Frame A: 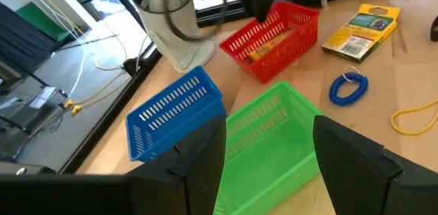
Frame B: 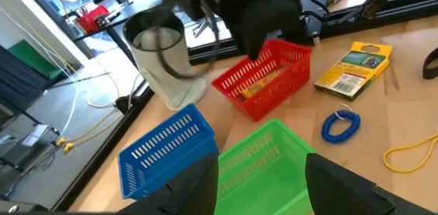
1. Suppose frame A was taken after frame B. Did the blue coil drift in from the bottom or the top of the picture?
the bottom
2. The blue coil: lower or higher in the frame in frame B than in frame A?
lower
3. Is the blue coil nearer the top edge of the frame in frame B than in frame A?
no
